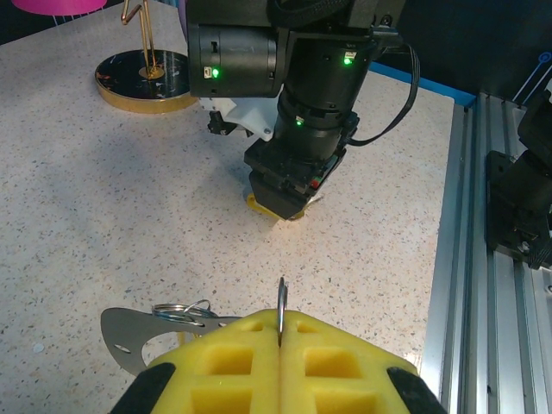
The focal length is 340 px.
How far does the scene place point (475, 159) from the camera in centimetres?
50.4

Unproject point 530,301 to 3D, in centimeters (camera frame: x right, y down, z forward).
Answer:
(26.0, 9.7, 33.9)

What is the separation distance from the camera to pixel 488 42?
23.35 inches

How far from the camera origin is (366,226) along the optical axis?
37.9 cm

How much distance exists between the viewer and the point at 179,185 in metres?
0.38

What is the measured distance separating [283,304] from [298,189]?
0.19 meters

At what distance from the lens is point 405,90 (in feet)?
2.01

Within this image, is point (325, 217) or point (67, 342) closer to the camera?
point (67, 342)

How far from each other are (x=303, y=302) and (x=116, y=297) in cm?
16.4

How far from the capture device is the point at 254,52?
0.648 feet

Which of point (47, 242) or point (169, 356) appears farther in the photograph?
point (47, 242)

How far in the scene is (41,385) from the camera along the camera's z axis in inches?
9.30

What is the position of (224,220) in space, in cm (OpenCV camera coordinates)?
(-5.4, 1.5, 35.8)

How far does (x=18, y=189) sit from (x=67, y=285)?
0.14 meters

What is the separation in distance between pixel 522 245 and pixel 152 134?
462 millimetres

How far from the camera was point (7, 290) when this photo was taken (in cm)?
27.8

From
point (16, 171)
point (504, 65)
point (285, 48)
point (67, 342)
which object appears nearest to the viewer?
point (285, 48)
